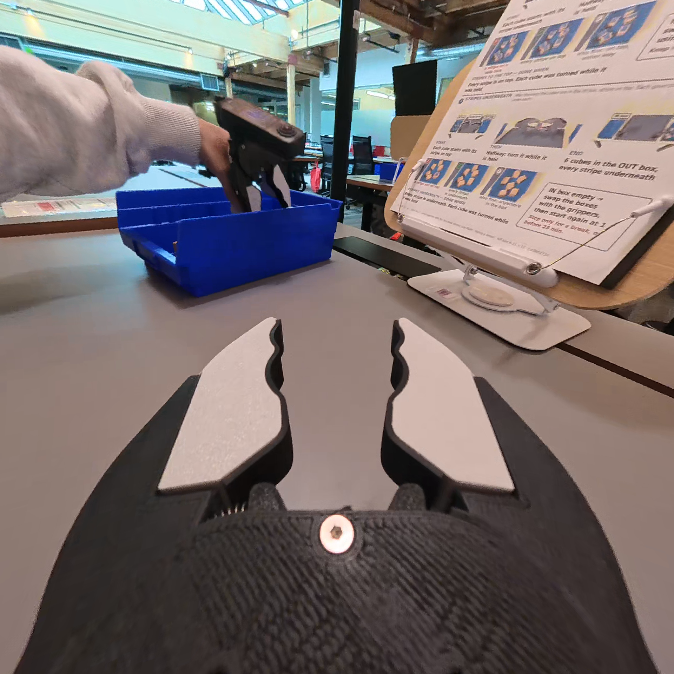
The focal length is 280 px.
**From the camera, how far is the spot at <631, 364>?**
12.7 inches.

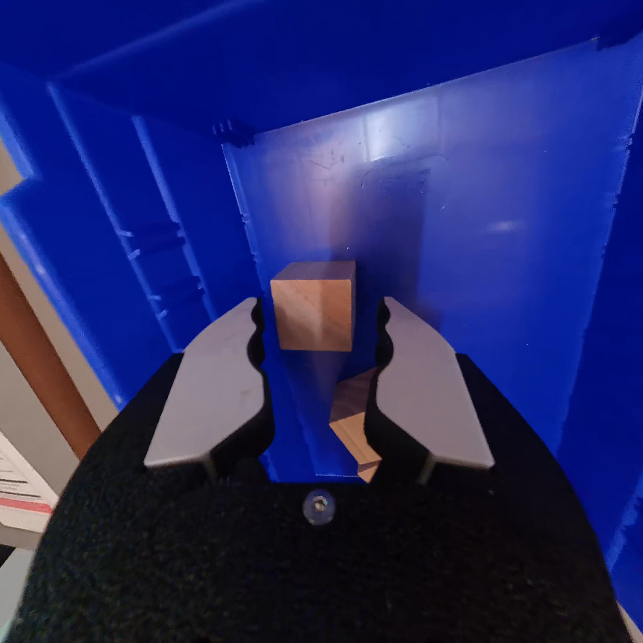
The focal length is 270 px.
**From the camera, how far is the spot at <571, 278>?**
5.5 inches.

